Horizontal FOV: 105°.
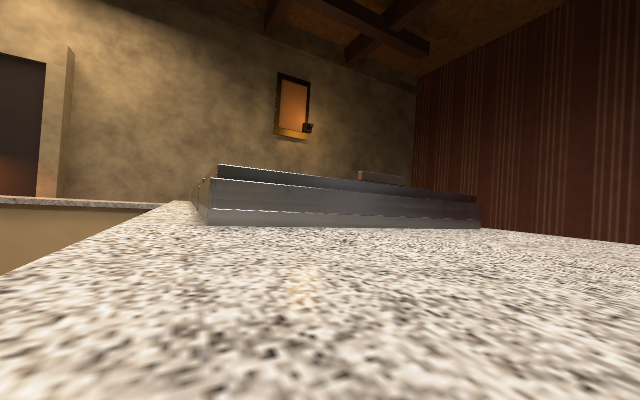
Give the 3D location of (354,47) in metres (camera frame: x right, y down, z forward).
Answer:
(0.673, -2.975, 4.839)

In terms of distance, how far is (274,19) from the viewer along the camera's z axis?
3955mm

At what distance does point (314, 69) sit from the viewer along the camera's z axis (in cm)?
484.5

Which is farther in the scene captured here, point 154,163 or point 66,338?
point 154,163

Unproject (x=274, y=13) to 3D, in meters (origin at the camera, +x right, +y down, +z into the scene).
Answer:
(-0.702, -2.879, 3.828)

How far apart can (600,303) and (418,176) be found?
20.334ft

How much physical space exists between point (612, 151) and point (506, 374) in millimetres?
4968

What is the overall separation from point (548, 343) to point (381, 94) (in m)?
6.19

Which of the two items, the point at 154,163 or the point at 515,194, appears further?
the point at 515,194

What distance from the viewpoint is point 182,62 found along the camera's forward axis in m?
3.78

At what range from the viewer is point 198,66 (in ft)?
12.75

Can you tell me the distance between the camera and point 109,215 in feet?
7.97

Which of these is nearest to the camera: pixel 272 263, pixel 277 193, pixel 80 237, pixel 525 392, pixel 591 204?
pixel 525 392

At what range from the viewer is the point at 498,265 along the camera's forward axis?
33.0 cm

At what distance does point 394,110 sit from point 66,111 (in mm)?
5722

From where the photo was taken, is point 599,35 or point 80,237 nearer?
point 80,237

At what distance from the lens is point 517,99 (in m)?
4.26

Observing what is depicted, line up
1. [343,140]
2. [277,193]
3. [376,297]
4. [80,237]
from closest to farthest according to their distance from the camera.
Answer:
[376,297]
[277,193]
[80,237]
[343,140]

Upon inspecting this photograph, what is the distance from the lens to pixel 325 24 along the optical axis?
454.7 centimetres

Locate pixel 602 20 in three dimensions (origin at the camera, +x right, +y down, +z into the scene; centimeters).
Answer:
(389.5, -247.5, 342.0)

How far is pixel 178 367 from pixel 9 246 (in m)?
3.31

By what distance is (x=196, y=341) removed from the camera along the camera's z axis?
0.374ft

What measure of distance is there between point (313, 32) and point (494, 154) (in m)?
4.09
